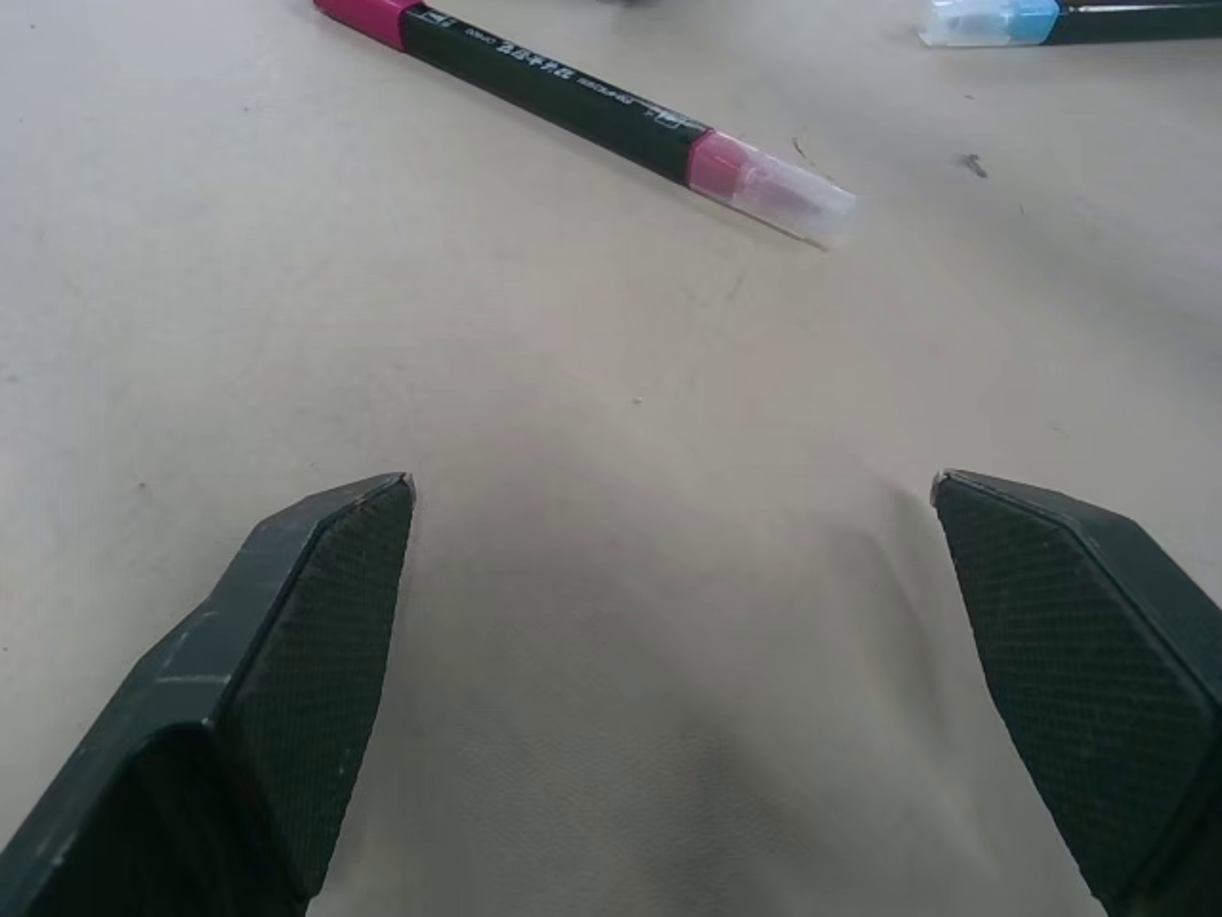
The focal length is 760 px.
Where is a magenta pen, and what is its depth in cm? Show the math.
Pixel: (652, 134)
Edges: (573, 130), (595, 79)
Span in the image = √((595 - 573)² + (130 - 79)²) = 56 px
True span ≈ 1.1 cm
Depth = focal length × true span / span in the image = 760 × 1.1 / 56 = 14.9 cm
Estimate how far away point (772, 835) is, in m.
0.089
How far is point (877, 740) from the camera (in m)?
0.095
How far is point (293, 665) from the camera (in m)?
0.065
